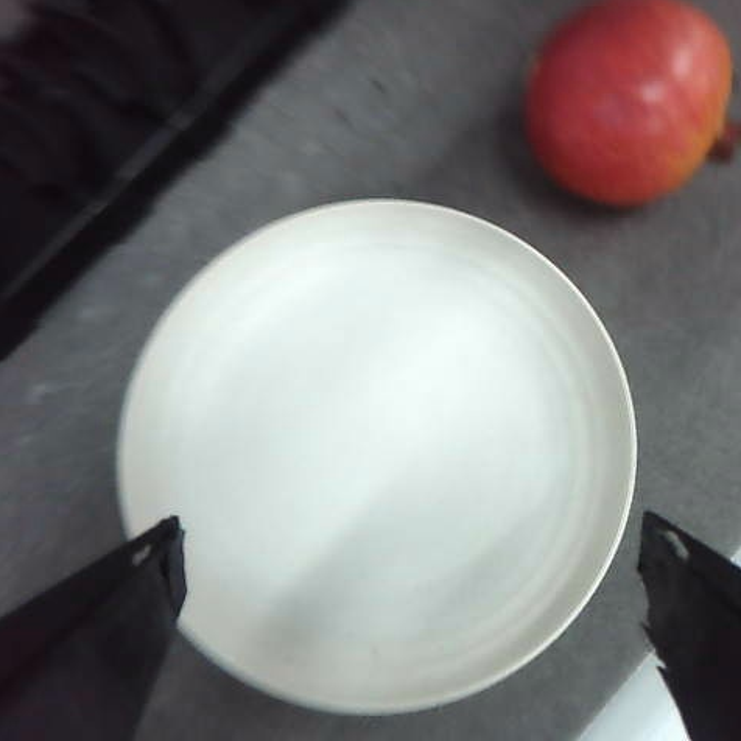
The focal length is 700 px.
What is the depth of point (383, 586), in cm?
28.1
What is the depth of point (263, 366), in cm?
29.4
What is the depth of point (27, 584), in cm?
29.5
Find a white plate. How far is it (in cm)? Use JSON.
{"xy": [379, 410], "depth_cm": 28.9}
